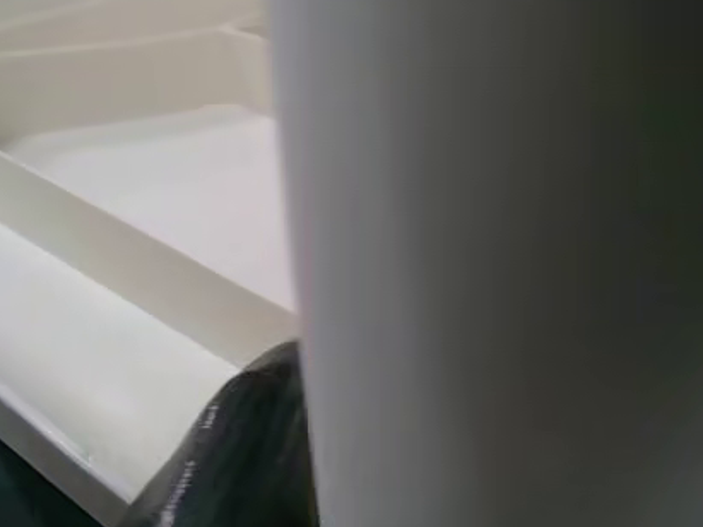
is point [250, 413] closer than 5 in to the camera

Yes.

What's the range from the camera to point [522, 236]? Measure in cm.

4.5 cm.

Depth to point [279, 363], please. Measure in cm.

7.5 cm.

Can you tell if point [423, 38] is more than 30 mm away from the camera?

Yes.

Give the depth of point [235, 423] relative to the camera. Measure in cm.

6.6 cm.

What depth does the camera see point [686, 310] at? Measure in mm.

45 mm.

